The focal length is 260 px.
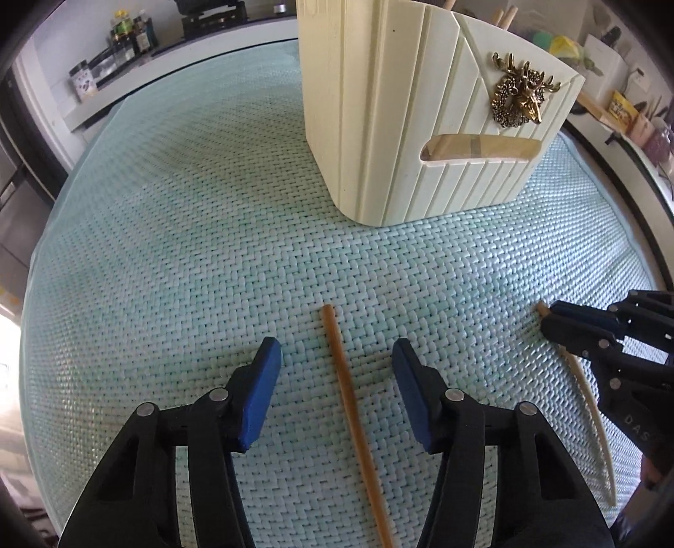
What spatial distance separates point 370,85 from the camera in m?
0.075

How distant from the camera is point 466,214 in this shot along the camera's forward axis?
15.9cm

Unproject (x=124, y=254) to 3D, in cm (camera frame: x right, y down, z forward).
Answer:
(-15.6, -1.8, 14.7)

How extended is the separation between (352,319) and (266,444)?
7.6 centimetres

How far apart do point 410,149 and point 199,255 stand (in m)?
0.132

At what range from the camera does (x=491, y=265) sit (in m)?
0.142

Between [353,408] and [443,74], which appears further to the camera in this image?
[353,408]

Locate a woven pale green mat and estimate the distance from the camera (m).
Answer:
(168, 252), 0.147 m

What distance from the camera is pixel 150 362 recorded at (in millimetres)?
116

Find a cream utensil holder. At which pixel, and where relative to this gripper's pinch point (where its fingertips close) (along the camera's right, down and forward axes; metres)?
(400, 126), offset (0.026, -0.095, -0.042)

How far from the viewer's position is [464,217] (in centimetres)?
15.8

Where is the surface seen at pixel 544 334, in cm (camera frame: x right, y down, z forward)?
(13.1, 3.4, 12.1)

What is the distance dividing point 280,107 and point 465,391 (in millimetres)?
288

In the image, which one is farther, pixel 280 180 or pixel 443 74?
pixel 280 180

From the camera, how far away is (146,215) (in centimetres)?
16.2

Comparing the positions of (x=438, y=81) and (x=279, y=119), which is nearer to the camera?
(x=438, y=81)

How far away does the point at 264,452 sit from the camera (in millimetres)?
100

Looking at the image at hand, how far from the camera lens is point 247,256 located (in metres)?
0.145

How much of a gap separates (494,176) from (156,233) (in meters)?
0.230
